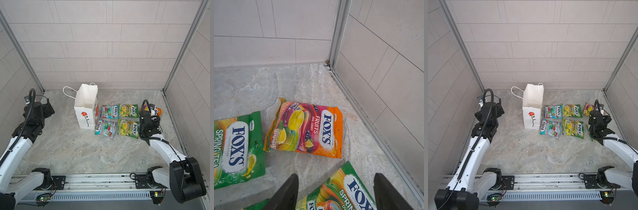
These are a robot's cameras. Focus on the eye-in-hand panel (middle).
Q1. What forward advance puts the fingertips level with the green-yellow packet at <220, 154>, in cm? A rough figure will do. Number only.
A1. 9

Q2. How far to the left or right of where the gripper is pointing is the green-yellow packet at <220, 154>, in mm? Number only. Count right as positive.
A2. -195

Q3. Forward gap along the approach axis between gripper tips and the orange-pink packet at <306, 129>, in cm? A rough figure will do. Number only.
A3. 16

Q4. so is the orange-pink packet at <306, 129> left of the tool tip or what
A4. yes

